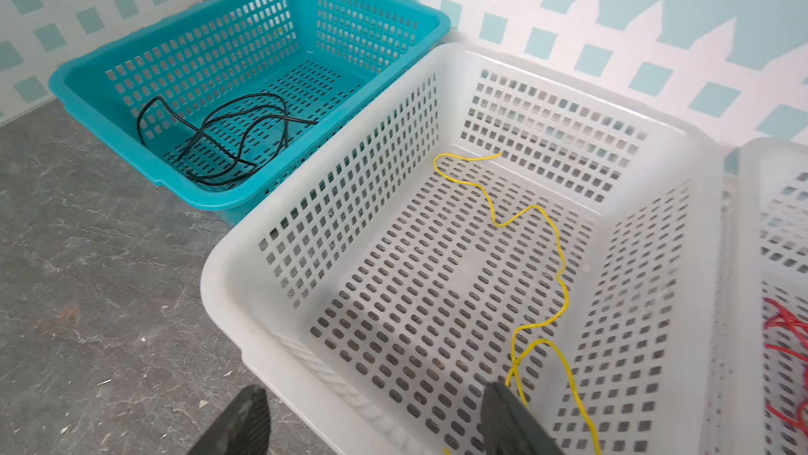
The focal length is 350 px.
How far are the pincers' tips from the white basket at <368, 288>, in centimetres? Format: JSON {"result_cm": 22.8}
